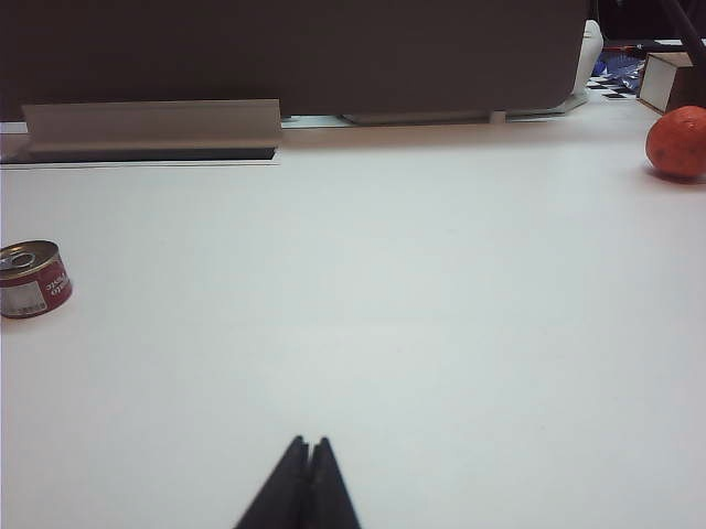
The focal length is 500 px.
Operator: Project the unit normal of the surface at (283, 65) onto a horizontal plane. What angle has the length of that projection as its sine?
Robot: 86 degrees
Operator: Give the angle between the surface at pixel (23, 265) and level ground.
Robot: 2 degrees
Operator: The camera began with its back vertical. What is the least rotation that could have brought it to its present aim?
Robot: 32 degrees
